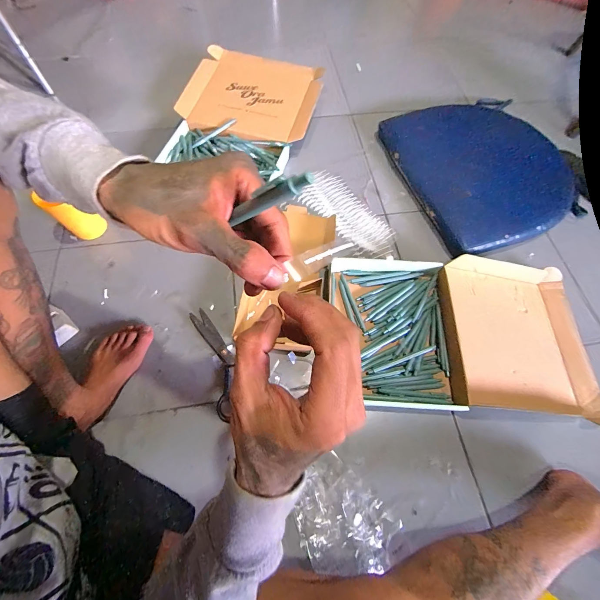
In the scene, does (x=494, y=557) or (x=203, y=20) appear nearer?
(x=494, y=557)

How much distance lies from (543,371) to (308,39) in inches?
52.36

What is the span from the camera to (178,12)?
1.18m

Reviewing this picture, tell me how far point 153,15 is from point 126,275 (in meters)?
1.26

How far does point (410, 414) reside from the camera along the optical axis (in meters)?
0.56

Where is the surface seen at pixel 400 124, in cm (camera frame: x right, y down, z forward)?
(28.2, -49.4, 80.6)

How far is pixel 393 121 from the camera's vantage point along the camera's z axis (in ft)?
2.67

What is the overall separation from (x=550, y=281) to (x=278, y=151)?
726 mm

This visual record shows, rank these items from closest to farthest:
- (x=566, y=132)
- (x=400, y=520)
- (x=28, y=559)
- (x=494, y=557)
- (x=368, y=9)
(x=28, y=559) → (x=494, y=557) → (x=400, y=520) → (x=566, y=132) → (x=368, y=9)

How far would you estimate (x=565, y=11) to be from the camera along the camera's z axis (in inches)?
43.35

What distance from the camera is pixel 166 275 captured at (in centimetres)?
64.9

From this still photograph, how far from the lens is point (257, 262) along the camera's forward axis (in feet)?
0.57

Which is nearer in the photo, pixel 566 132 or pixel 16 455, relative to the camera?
pixel 16 455

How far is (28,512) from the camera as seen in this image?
28.1cm

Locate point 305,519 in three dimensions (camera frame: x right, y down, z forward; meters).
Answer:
(0.009, 0.361, 0.471)

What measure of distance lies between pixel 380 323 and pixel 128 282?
0.56 m

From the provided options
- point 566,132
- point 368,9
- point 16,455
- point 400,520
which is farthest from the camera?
point 368,9

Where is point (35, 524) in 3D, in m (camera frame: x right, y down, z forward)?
(-0.255, 0.216, 0.276)

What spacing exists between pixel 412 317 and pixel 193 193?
1.753ft

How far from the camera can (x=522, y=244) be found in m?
0.70

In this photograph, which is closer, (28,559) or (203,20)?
(28,559)

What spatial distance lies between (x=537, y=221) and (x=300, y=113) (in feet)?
2.15

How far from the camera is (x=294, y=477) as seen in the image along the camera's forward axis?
190 mm
